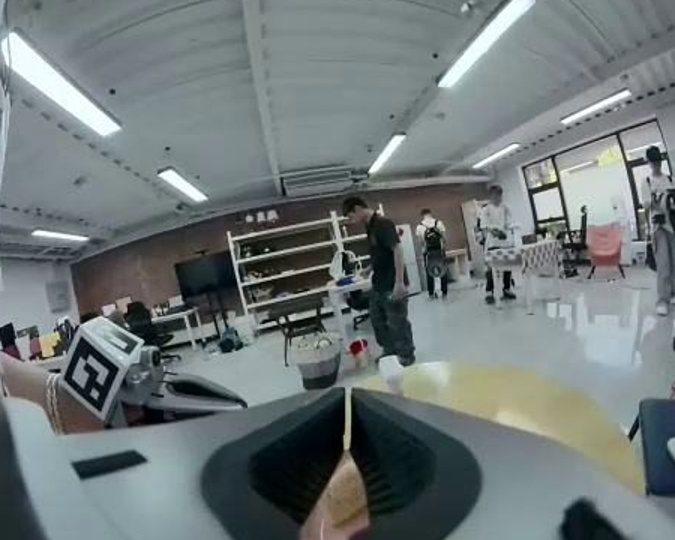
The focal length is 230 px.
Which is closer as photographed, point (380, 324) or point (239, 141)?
point (380, 324)

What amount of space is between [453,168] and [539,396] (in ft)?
18.371

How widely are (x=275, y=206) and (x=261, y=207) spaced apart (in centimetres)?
32.3

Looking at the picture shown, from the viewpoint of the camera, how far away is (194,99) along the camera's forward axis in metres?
1.762

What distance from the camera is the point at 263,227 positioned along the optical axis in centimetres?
437.5

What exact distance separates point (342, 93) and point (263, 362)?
136.09 inches

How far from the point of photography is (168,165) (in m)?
2.713

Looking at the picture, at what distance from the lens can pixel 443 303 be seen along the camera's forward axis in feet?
11.543

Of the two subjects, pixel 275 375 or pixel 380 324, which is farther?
pixel 275 375

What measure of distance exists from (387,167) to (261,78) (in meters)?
3.400

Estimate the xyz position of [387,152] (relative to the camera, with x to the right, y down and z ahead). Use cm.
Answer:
(73.8, -177.5, 314.0)

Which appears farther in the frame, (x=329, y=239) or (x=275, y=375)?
(x=329, y=239)

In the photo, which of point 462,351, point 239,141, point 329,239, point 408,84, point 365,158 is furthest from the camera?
point 329,239

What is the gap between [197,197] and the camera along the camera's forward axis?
3261 mm

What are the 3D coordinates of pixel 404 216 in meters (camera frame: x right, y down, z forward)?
(1.532, -1.240, 5.023)

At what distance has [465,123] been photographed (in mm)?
3096

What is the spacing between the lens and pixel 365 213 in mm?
1821

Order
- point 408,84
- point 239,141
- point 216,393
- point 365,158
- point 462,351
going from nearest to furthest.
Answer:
1. point 216,393
2. point 462,351
3. point 408,84
4. point 239,141
5. point 365,158

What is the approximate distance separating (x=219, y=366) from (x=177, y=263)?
2.536m

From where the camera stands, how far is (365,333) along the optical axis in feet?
9.862

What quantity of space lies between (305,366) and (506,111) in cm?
458.9

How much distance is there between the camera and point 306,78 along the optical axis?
191.7cm

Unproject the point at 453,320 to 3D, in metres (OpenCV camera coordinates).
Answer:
(1.532, 0.659, 2.723)
